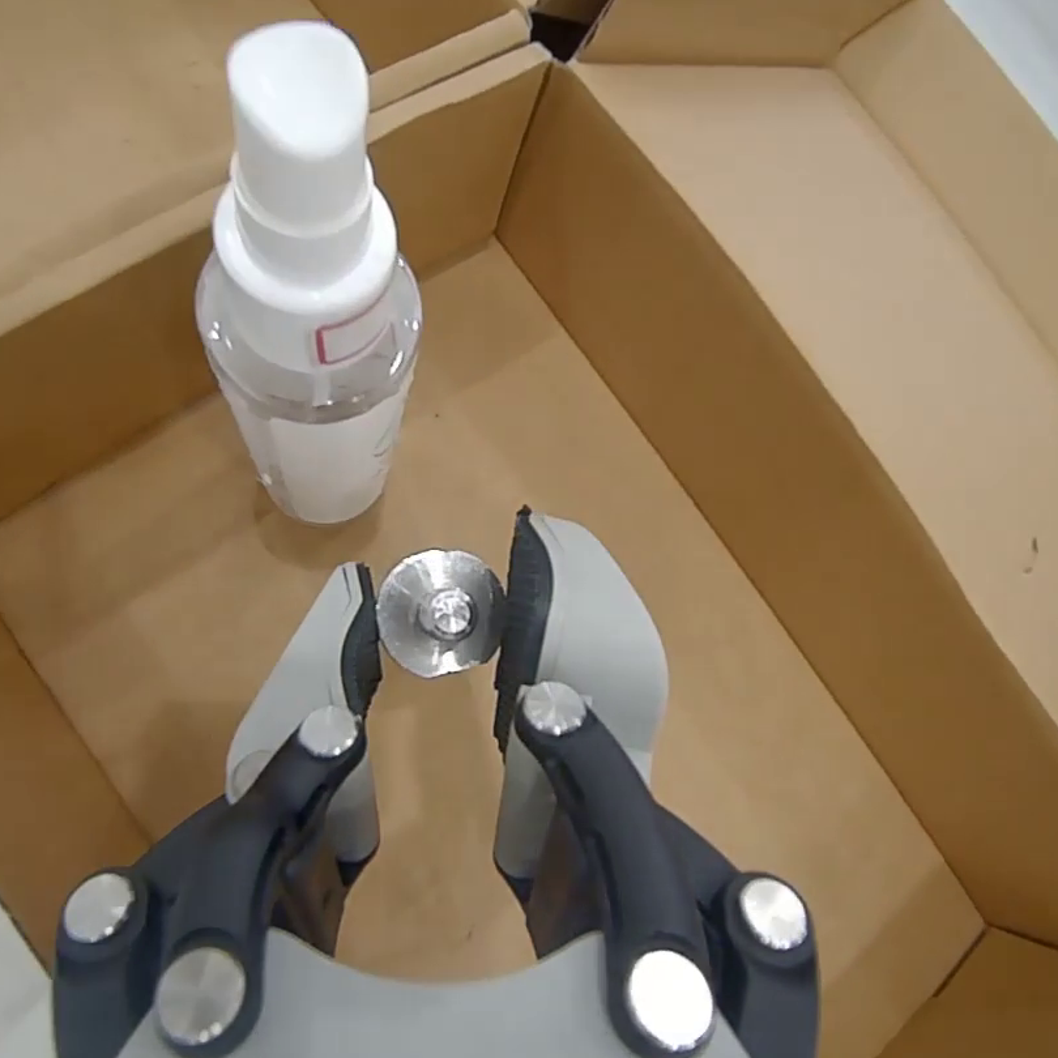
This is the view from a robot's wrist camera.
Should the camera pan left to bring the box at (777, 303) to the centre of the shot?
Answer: no
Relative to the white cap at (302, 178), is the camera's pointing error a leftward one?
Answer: no
